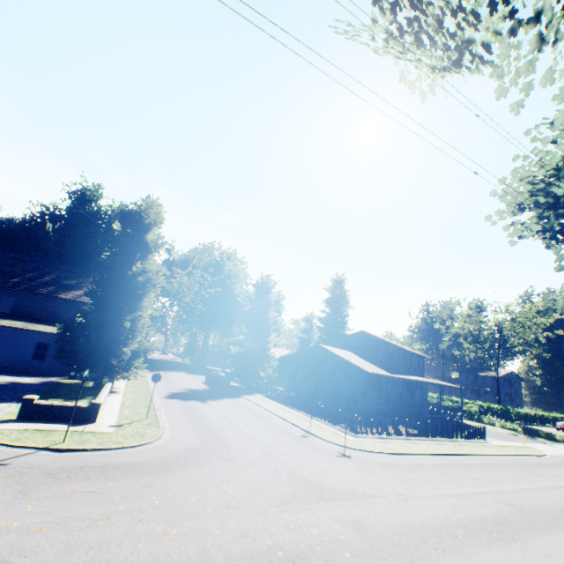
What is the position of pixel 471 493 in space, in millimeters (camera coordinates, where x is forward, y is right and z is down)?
(11625, 7829, 8737)

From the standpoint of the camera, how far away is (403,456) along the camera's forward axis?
15.9 m

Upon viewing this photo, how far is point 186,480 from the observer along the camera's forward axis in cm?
884

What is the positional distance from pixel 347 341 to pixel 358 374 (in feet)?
43.5

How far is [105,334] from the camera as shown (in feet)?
68.9

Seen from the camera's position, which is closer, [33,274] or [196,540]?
[196,540]

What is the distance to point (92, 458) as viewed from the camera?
9.38 metres

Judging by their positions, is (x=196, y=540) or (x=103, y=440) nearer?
(x=196, y=540)

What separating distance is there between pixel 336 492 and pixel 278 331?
58006 mm

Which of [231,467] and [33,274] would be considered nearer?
[231,467]

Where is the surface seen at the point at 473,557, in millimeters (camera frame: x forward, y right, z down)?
(7215, 4904, 7046)

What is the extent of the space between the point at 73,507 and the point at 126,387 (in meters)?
18.7

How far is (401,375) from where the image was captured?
104 ft

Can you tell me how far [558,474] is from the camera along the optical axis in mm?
17188

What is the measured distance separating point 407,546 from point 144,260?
25.2m

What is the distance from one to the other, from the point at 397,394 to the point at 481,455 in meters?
16.9

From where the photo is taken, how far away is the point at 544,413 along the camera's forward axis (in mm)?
54312

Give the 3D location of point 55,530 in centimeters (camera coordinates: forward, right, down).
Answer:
(583, -467, 513)

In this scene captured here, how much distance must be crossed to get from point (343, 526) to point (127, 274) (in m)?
21.0

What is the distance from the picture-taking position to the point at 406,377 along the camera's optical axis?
3067 cm

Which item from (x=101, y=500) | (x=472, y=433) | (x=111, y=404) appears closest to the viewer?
(x=101, y=500)

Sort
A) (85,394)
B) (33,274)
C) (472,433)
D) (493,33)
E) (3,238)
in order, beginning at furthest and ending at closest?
(3,238), (33,274), (472,433), (85,394), (493,33)

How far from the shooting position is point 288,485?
9.71 meters
